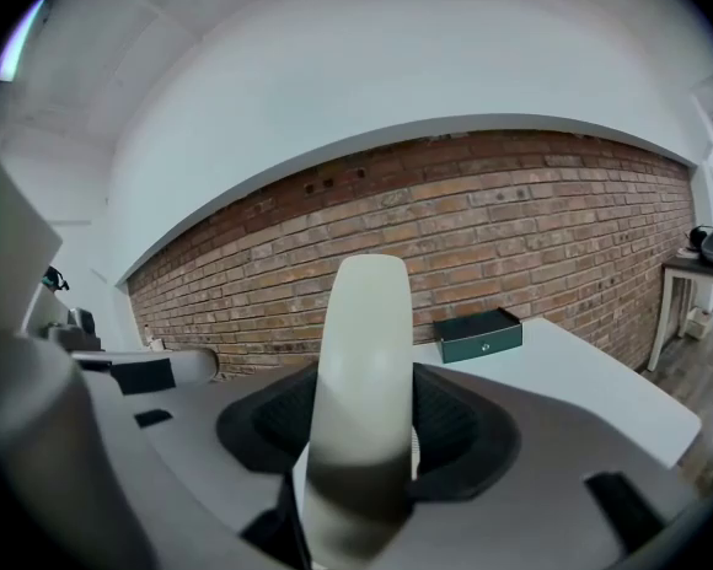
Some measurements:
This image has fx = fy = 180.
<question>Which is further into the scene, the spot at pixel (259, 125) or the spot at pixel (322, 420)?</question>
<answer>spot at pixel (259, 125)</answer>
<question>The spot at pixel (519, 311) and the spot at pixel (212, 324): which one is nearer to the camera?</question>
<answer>spot at pixel (519, 311)</answer>
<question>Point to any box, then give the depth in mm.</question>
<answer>(480, 333), 448 mm</answer>
